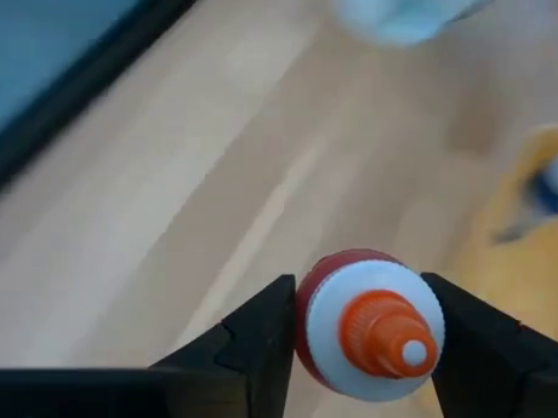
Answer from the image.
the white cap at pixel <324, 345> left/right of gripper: left
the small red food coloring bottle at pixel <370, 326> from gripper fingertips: 4.0 centimeters
